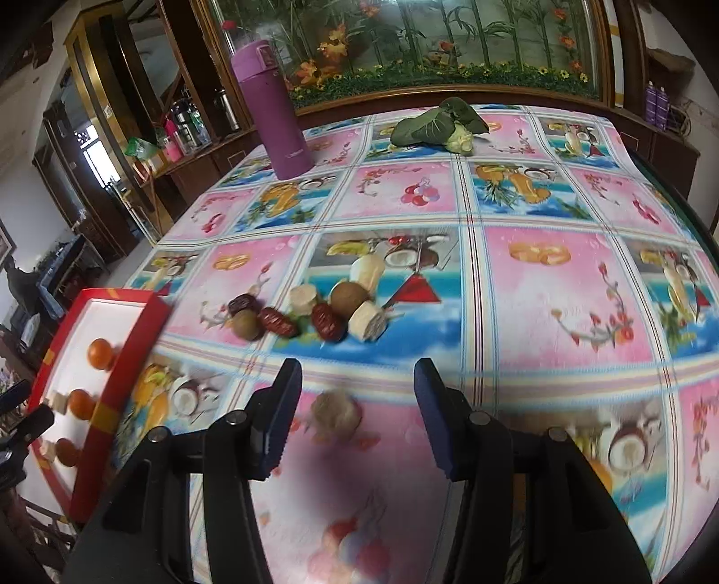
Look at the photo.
<question>Of point (x=160, y=129) and the tall purple flask seen at (x=274, y=110), which sits deeper in the scene? Tell me briefly.</question>
<answer>Looks like point (x=160, y=129).</answer>
<question>Which is at less depth: point (x=195, y=111) or the leafy green vegetable seen at (x=438, y=124)? Tell me briefly.</question>
<answer>The leafy green vegetable seen at (x=438, y=124), I think.</answer>
<question>Depth of point (x=184, y=419) from the viewer? Answer in a sentence.</question>
<answer>I'd estimate 157mm.</answer>
<question>How do point (x=323, y=279) and point (x=514, y=471) compare, which is closer to the camera? Answer in a sentence.</question>
<answer>Point (x=514, y=471) is nearer.</answer>
<question>How much greater is the camera distance to point (x=207, y=95) than to point (x=307, y=377)? Tell me briefly.</question>
<answer>905mm.</answer>
